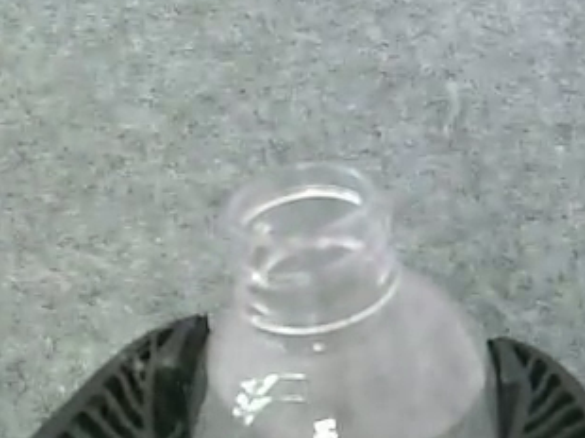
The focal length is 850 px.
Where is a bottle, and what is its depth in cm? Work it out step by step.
Location: (346, 435)
Edge pixels: (200, 412), (493, 412)
Size in the image = 493 - 200 = 293 px
Real size ~ 4.3 cm
Distance = focal length * real size / size in the image = 850 * 4.3 / 293 = 12.5 cm
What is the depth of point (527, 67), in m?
0.390
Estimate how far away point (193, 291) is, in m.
0.315
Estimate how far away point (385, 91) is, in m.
0.376
